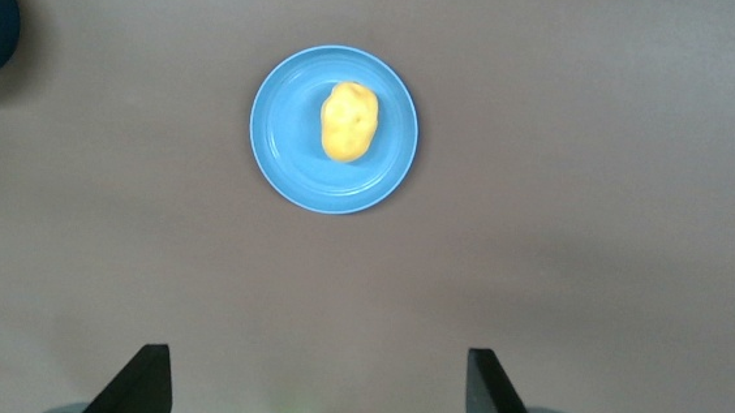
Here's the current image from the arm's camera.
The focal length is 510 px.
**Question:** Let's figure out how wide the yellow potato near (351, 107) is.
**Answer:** It measures about 6.1 cm.

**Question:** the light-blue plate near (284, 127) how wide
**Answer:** Somewhere near 20.0 cm.

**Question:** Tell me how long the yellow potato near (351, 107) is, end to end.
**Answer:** It measures roughly 8.8 cm.

